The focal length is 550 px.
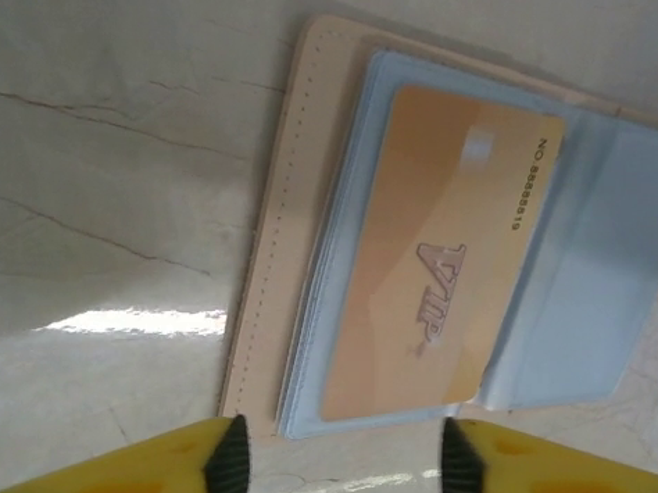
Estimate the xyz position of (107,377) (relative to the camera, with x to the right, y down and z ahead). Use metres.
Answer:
(-0.048, 0.028, 0.120)

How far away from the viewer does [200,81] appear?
0.105m

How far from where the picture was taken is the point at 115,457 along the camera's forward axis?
0.245 ft

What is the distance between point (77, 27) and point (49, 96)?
0.013 meters

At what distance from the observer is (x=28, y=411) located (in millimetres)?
114

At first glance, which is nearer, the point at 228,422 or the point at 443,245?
the point at 228,422

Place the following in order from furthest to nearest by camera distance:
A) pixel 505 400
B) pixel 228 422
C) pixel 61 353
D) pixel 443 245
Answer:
pixel 505 400, pixel 443 245, pixel 61 353, pixel 228 422

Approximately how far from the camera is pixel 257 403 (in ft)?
0.449

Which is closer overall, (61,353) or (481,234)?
(61,353)

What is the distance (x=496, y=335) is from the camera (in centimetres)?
16.0

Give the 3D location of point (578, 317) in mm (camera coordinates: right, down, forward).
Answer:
(81, 23, 175)

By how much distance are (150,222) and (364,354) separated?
0.061 metres

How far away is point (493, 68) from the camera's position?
13.4cm

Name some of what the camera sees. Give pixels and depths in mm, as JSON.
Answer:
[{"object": "card holder", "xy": [621, 252], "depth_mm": 173}]

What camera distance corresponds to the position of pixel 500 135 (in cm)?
13.1

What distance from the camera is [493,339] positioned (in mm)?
159

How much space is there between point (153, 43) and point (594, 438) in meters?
0.229

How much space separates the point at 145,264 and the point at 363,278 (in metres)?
0.049
